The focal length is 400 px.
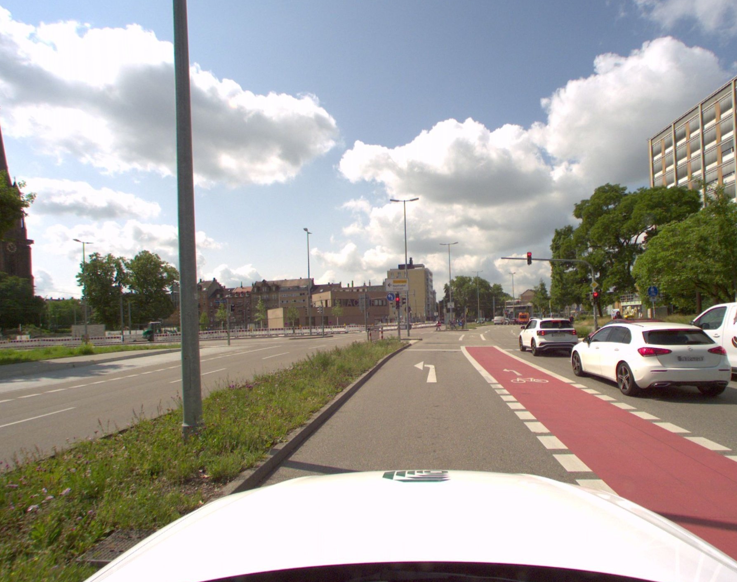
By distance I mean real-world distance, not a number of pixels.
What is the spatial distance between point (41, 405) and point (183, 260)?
7.07 metres

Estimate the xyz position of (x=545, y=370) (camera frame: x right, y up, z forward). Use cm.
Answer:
(518, -229, 1103)

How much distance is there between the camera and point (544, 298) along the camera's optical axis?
45.8 metres

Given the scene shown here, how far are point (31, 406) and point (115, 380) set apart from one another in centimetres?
447

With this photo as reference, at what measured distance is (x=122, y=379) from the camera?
533 inches

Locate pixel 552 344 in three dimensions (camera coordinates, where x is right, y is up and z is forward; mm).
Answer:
(7339, -2079, 15040)

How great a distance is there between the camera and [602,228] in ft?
169

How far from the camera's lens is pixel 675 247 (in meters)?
22.4

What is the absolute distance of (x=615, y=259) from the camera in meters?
51.3

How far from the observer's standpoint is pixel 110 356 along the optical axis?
21369mm

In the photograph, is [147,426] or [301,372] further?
[301,372]

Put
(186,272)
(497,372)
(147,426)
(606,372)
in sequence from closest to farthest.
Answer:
1. (186,272)
2. (147,426)
3. (606,372)
4. (497,372)

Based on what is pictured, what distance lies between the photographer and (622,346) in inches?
300

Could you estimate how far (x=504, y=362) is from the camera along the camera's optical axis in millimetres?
13786

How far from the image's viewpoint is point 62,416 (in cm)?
763

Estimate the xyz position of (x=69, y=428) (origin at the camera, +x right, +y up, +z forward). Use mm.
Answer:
(-4566, -2117, 6570)

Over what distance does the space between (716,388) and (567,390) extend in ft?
8.70

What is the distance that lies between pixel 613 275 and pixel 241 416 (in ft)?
188

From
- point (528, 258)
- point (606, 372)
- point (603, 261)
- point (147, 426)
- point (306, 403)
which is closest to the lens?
point (147, 426)

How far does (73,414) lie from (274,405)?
4.14m

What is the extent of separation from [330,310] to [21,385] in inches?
2448

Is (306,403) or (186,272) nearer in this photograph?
(186,272)
